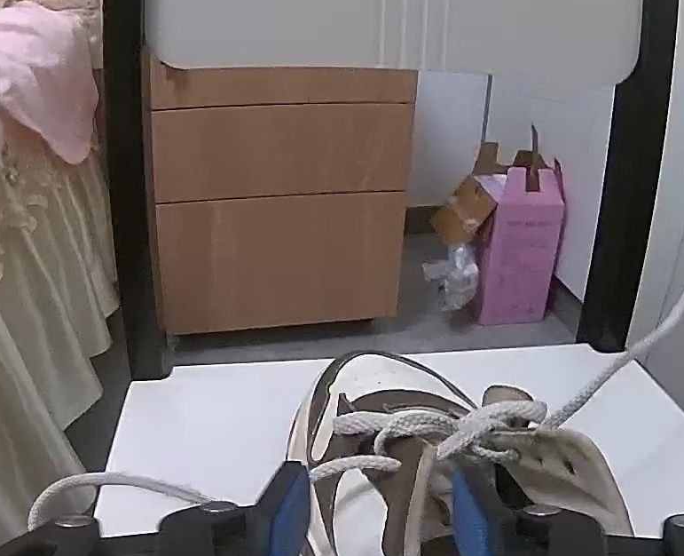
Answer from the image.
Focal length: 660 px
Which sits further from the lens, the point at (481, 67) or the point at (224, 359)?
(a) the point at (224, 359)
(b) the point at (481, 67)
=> a
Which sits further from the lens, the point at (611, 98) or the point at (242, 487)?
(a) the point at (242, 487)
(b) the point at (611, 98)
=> b
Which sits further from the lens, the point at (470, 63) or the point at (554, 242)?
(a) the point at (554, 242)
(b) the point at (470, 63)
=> a
